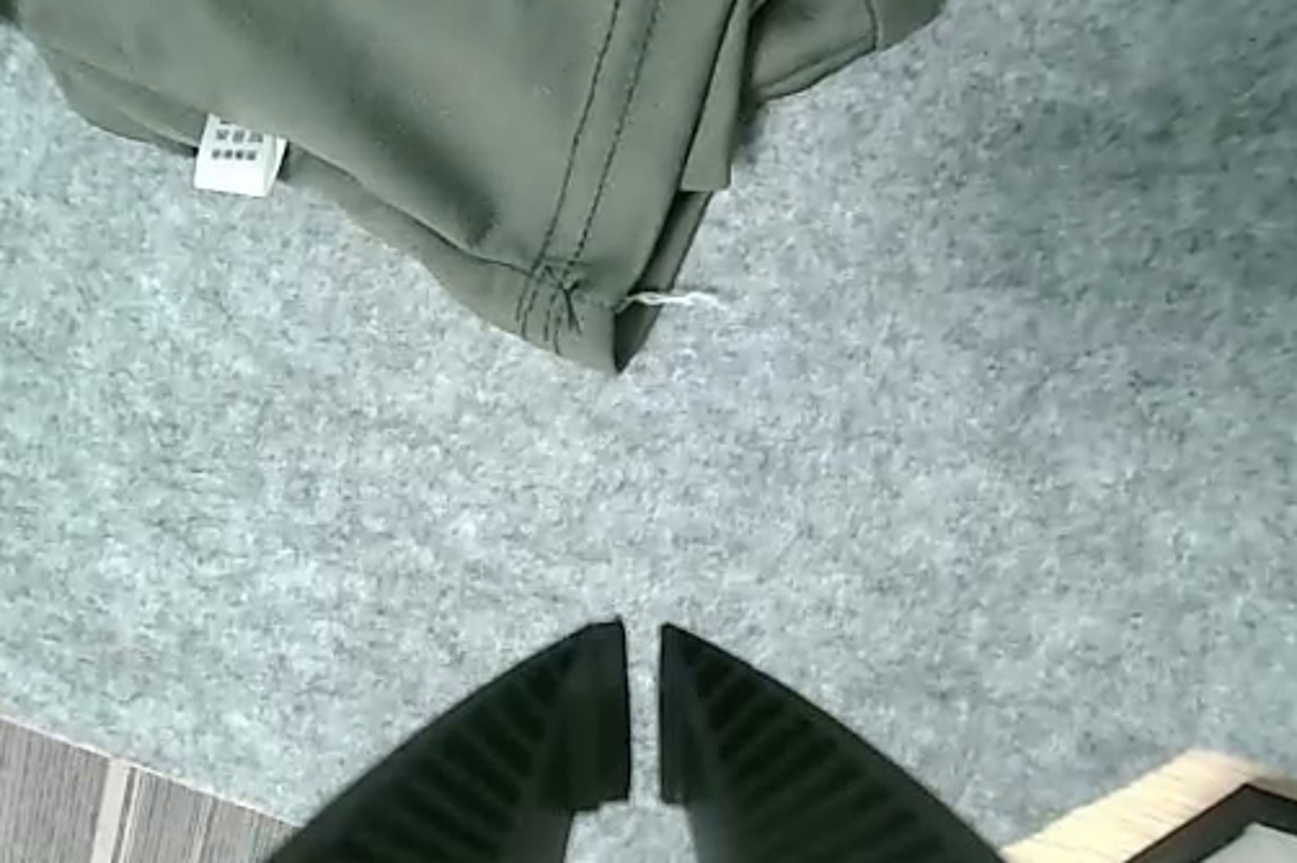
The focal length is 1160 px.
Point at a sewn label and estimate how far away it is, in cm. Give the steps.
Pixel: (238, 151)
Edges: (197, 149), (278, 175)
Span in pixels = √((278 - 197)² + (175 - 149)²) = 85 px
True span ≈ 1.5 cm
Depth = focal length · true span / span in pixels = 1160 · 1.5 / 85 = 20.5 cm
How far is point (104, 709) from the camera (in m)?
0.270
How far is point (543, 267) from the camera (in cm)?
21.3
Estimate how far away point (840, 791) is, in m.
0.102
